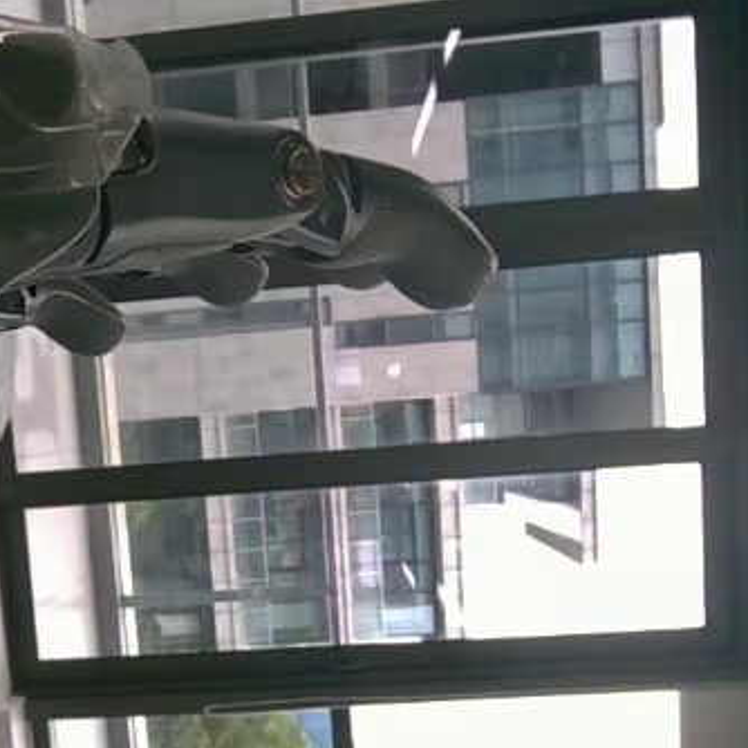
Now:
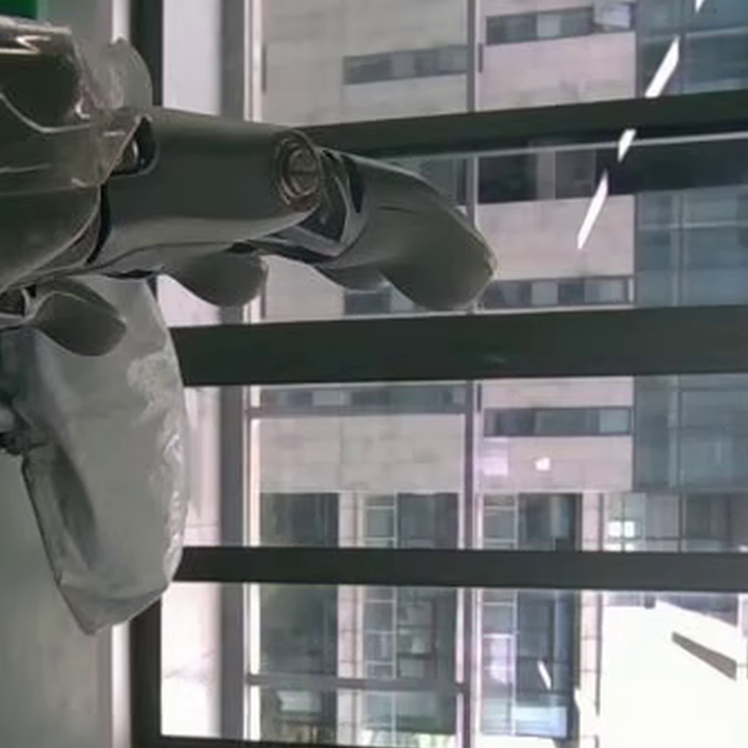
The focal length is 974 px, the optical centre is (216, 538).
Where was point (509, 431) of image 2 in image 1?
[360, 342]
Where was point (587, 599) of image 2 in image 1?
[445, 500]
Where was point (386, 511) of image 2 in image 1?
[247, 430]
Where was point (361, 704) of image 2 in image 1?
[239, 622]
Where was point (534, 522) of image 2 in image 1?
[390, 430]
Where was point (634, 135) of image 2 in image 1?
[460, 35]
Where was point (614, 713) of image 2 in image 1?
[475, 605]
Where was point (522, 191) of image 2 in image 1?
[354, 99]
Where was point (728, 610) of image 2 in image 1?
[572, 498]
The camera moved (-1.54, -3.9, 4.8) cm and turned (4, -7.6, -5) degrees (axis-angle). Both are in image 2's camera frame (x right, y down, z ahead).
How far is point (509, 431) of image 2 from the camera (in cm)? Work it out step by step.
Match in image 1: (360, 342)
Lens distortion: small
Corrected for the turn = (360, 342) rotated by (-4, 7.6, 5) degrees = (507, 426)
Shift in y = 426 − 431 = -5 px, too small to triangulate
Estimated depth ≈ 284.7 cm
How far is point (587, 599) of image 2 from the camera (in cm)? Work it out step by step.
Match in image 1: (445, 500)
Lens distortion: small
Corrected for the turn = (445, 500) rotated by (-4, 7.6, 5) degrees = (586, 595)
Shift in y = 595 − 599 = -4 px, too small to triangulate
Estimated depth ≈ 279.1 cm
